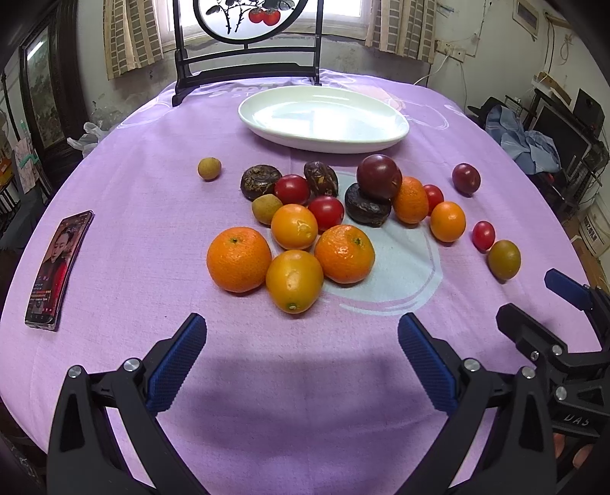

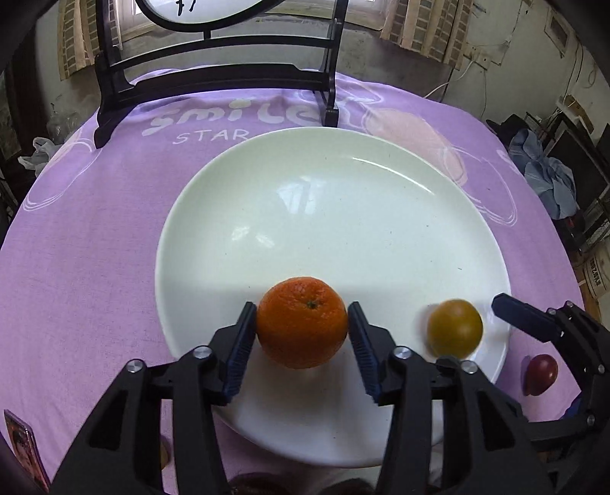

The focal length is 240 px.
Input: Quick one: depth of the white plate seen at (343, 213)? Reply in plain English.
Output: The white plate seen at (343, 213) has a depth from the camera of 18.3 centimetres.
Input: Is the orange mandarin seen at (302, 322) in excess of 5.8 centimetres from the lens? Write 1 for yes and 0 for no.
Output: 1
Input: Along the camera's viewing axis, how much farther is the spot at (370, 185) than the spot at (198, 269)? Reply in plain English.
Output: The offset in depth of the spot at (370, 185) relative to the spot at (198, 269) is 6.7 centimetres.
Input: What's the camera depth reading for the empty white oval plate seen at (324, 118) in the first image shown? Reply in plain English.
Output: The camera is separated from the empty white oval plate seen at (324, 118) in the first image shown by 33.6 centimetres.
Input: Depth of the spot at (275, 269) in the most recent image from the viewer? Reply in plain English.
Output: The camera is separated from the spot at (275, 269) in the most recent image by 15.3 centimetres.
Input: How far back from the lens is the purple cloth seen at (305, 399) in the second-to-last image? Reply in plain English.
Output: The distance from the camera to the purple cloth seen at (305, 399) in the second-to-last image is 12.1 centimetres.
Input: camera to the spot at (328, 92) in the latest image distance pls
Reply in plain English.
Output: The spot at (328, 92) in the latest image sits 25.3 centimetres from the camera.
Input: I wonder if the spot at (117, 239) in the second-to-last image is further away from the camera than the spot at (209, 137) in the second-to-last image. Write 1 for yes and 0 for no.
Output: 0
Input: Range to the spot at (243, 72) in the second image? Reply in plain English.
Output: The camera's distance to the spot at (243, 72) in the second image comes out to 25.1 centimetres.
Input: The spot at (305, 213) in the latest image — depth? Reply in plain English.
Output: From the lens, the spot at (305, 213) in the latest image is about 17.8 centimetres away.
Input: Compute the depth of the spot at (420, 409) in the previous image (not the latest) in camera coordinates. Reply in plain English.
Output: Relative to the camera, the spot at (420, 409) in the previous image (not the latest) sits at a depth of 11.3 centimetres.
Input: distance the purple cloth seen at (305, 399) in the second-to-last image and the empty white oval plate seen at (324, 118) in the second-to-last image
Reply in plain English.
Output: The segment joining the purple cloth seen at (305, 399) in the second-to-last image and the empty white oval plate seen at (324, 118) in the second-to-last image has a length of 37.4 centimetres.
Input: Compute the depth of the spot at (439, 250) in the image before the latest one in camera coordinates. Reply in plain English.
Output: In camera coordinates, the spot at (439, 250) in the image before the latest one has a depth of 19.3 centimetres.
